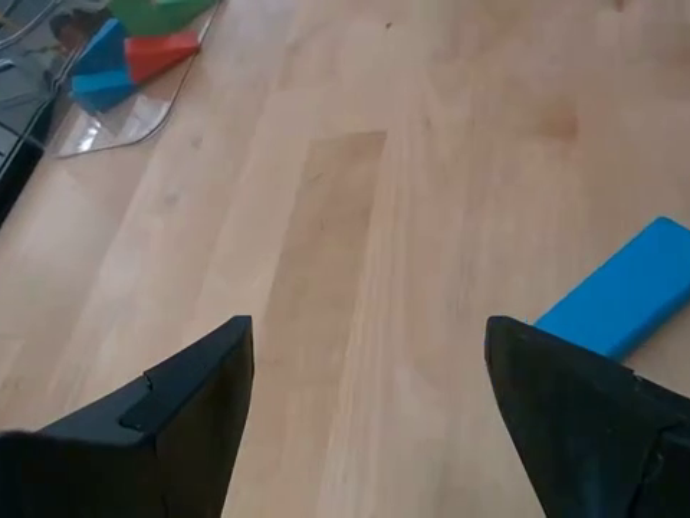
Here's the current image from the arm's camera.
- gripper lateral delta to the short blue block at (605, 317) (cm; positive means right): +8.4
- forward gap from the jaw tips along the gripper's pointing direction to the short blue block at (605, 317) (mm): 44
